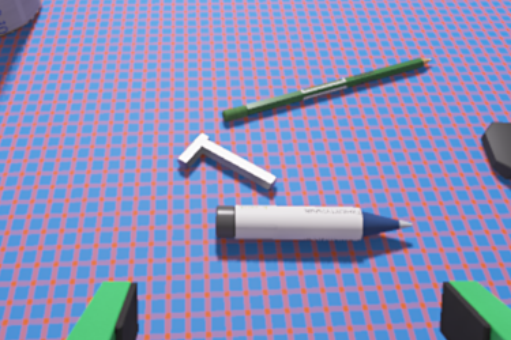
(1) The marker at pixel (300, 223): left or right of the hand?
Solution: right
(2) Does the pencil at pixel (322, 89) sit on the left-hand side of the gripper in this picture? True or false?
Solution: False.
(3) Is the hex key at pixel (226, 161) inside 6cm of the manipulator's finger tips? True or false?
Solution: False.
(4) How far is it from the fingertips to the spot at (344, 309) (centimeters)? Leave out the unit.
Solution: 10
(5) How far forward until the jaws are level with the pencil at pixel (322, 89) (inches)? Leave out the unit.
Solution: 7
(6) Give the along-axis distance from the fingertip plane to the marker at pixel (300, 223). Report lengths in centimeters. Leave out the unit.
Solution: 10
